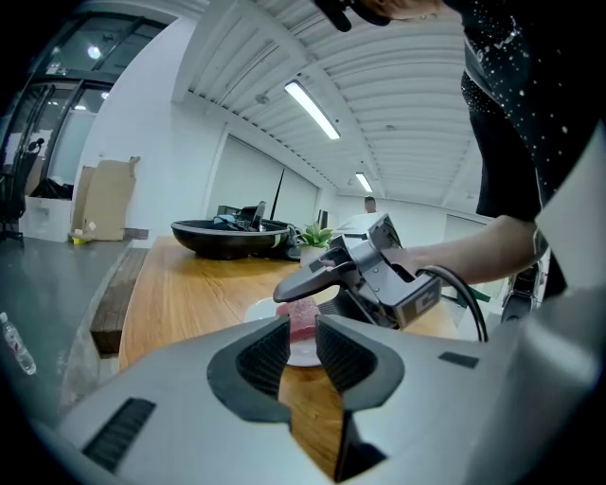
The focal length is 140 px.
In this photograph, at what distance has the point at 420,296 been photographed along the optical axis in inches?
3.98

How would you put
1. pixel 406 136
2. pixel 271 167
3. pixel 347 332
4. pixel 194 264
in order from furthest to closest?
pixel 271 167
pixel 406 136
pixel 194 264
pixel 347 332

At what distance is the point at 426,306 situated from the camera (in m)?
0.110

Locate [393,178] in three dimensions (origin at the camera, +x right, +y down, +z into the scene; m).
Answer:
(2.467, -1.779, 3.289)

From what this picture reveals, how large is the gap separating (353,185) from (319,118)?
3285 millimetres

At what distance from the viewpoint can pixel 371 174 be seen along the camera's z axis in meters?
3.320

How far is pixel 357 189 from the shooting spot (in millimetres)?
4833

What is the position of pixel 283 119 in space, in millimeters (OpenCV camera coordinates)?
(-367, -2467, 2295)

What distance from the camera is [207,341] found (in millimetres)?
62

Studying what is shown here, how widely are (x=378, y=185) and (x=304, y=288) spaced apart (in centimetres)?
443.0

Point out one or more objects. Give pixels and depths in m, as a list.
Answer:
- plate (260,308): 0.223 m

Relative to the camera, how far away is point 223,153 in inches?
97.63

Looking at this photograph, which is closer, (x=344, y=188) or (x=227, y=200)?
(x=227, y=200)

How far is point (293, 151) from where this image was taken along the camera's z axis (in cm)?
347.9

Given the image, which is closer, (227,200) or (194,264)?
(194,264)

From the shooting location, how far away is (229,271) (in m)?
0.367

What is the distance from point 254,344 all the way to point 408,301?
122 millimetres

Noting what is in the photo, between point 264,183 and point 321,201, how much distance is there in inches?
85.20
